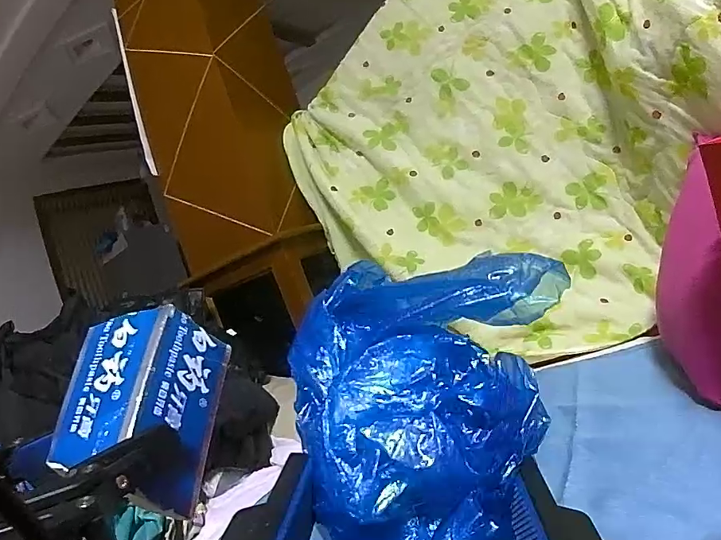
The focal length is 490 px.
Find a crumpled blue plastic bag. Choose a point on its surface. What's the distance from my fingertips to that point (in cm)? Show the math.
Where the fingertips would meet: pixel (409, 468), depth ≈ 12.9 cm
Crumpled blue plastic bag: pixel (414, 457), depth ≈ 11.6 cm
Forward = object depth - fingertip depth = 11.6 - 12.9 = -1.3 cm
Right of the fingertips ≈ 0.1 cm
Down from the fingertips ≈ -0.7 cm
Distance = √(forward² + right² + down²) = √((-1.3)² + 0.1² + (-0.7)²) = 1.5 cm
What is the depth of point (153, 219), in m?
4.57
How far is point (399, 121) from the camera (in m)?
1.24
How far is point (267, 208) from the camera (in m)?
1.28
